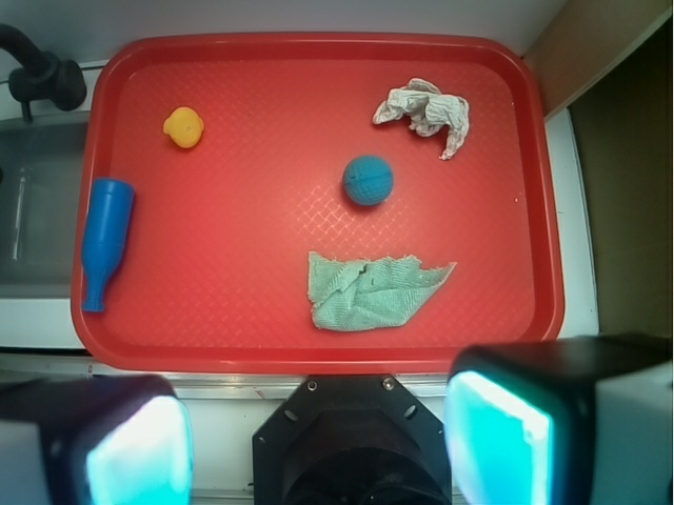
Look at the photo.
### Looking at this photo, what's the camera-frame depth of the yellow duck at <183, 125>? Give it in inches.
The depth is 11.5 in.

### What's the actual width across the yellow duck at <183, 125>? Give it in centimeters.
Around 3.0 cm across.

